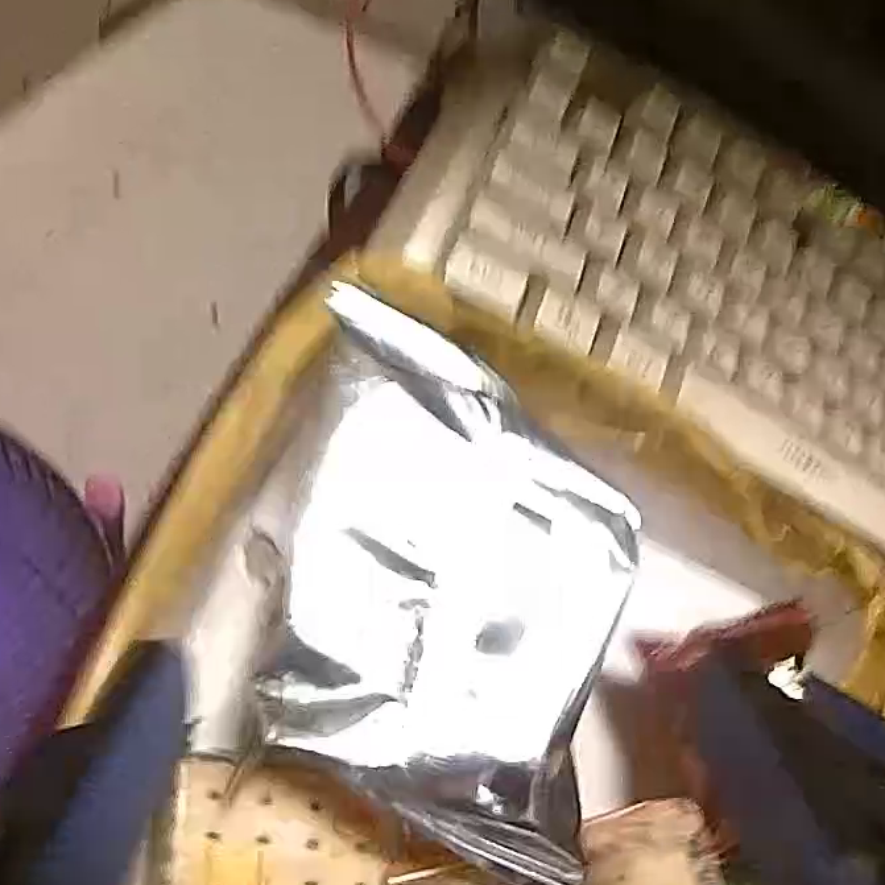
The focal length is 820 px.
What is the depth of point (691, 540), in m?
0.217
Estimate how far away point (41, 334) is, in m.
0.965
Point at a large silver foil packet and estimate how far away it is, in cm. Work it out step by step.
Pixel: (447, 577)
Edge pixels: (385, 806), (515, 399)
Apparent size = √((515 - 385)² + (806 - 399)²) = 427 px
True size ≈ 7.6 cm
Depth = focal length × true size / apparent size = 820 × 7.6 / 427 = 14.6 cm
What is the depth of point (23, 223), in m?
1.020
